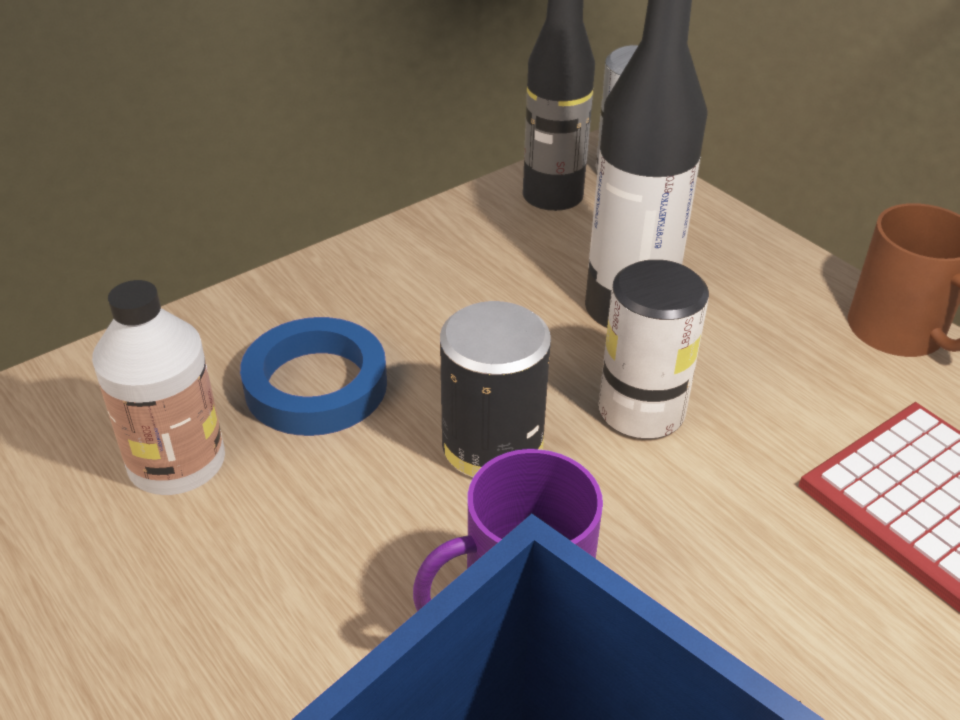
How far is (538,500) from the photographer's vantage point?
63.7 centimetres

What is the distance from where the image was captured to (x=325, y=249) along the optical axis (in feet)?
3.123

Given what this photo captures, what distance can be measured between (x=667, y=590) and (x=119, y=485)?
38.5 cm

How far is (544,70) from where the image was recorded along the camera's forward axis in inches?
36.01

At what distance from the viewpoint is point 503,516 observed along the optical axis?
2.105ft

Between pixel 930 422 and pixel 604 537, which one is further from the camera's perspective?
pixel 930 422

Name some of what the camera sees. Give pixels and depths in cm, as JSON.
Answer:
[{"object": "can", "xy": [651, 347], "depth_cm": 71.1}]

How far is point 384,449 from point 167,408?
6.37 inches

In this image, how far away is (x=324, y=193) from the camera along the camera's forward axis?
2.281 metres

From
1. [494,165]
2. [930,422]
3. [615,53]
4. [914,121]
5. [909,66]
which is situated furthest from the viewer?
[909,66]

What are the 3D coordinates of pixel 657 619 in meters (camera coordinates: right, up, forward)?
(0.067, -0.098, 0.396)

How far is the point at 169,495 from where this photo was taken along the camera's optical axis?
72.9 centimetres

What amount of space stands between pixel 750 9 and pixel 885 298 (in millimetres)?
2468

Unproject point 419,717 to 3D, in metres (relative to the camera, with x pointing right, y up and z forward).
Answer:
(-0.024, -0.144, 0.421)

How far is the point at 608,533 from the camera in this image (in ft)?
2.321

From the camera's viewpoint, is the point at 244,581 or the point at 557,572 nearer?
the point at 557,572

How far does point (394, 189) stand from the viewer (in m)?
2.296

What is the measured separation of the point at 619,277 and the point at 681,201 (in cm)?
10.9
